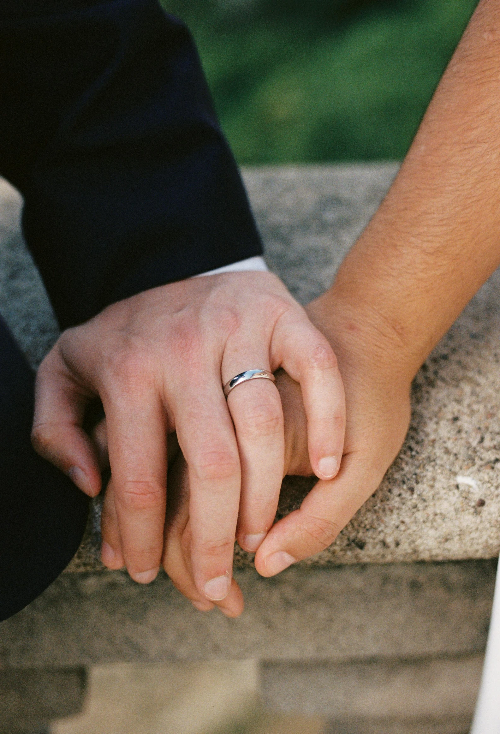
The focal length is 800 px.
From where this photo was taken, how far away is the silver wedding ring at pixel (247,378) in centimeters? 32.2 cm
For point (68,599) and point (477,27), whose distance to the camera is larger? point (68,599)
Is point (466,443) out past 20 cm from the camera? yep
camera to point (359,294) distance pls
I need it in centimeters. 36.5 cm
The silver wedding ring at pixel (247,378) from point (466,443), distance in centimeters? 11.9 cm
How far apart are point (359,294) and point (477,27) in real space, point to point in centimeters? 12.2 cm
